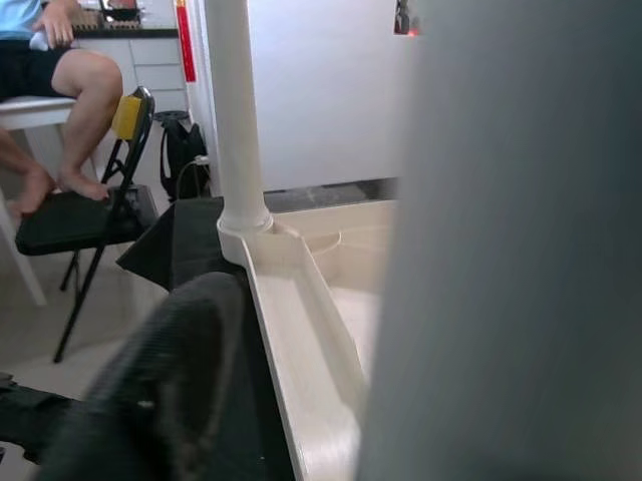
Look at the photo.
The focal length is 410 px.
1. What's the z-distance of the leg located at (521,241) from the camera?
Around 7.4 centimeters.
2. Does the spot at (289,308) appear closer to the camera than the spot at (528,46) in this picture? (Y/N)
N
3. Please report the distance between the lens and the spot at (494,64).
I'd say 7.8 centimeters.
4. Between the spot at (410,271) and the spot at (590,183), which is at greater depth?
That's the spot at (410,271).
5. Less than 4 centimeters from the camera: is that where the spot at (204,316) is? (Y/N)
N
